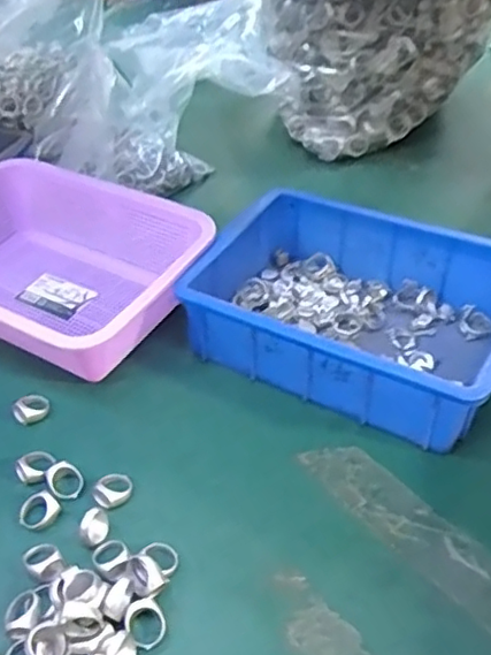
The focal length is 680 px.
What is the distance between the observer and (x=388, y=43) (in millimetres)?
781

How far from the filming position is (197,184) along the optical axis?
795 mm

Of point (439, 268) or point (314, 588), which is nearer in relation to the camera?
point (314, 588)

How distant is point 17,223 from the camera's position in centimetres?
67.6

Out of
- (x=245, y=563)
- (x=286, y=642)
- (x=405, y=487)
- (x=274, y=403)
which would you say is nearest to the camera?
(x=286, y=642)

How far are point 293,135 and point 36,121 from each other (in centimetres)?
30.4

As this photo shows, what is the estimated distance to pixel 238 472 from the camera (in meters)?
0.48

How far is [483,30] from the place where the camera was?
0.80m

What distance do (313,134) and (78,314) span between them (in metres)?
0.38

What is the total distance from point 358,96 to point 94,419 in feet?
1.67

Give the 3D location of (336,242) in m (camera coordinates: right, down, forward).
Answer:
(0.080, -0.075, 0.632)

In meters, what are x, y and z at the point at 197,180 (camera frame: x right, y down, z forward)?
(-0.057, -0.168, 0.794)

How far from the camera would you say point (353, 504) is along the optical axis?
0.46m

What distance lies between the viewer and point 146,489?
473 millimetres

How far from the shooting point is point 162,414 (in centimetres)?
52.2

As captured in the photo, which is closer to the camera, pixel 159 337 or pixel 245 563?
pixel 245 563

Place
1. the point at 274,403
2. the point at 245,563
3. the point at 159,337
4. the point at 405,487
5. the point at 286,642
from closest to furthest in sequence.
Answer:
the point at 286,642 < the point at 245,563 < the point at 405,487 < the point at 274,403 < the point at 159,337

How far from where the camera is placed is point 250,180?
800mm

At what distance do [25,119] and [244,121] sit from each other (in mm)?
309

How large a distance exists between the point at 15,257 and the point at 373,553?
0.46 metres

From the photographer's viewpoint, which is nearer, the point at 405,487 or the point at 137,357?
the point at 405,487

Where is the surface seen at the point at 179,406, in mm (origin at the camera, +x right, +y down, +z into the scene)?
(-52, 63, 531)

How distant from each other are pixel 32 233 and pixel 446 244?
0.40 metres
